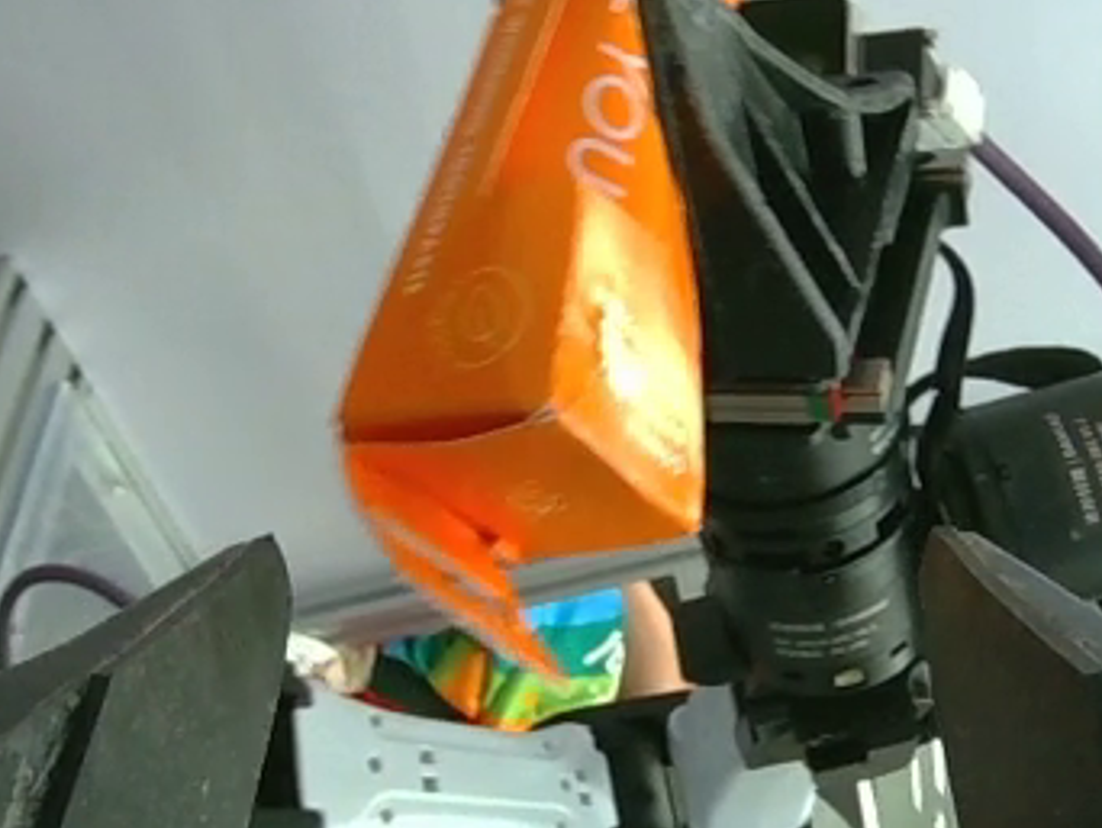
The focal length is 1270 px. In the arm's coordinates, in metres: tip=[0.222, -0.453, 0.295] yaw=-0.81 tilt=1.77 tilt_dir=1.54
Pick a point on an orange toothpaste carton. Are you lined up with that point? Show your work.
Orange toothpaste carton: pixel (520, 417)
Spot straight below the gripper: left of the image
Offset right in the image ≈ -0.019 m (as if seen from straight overhead; perspective puts the point's pixel right of the landing spot)
Offset up in the image ≈ -0.003 m
Image right, in the arm's axes = (cos(yaw), sin(yaw)) = (cos(-0.81), sin(-0.81)) = (0.689, -0.724)
Image up, in the arm's axes = (-sin(yaw), cos(yaw)) = (0.724, 0.689)
Move = offset right × image right + offset up × image up = -0.019 × (0.689, -0.724) + (-0.003) × (0.724, 0.689) = (-0.015, 0.012) m
Target = tip + move = (0.222, -0.453) + (-0.015, 0.012) = (0.207, -0.441) m
Distance to move = √((-0.015)² + 0.012²) = 0.019 m
Lined up (within 0.02 m)? 0.019 < 0.02, so yes
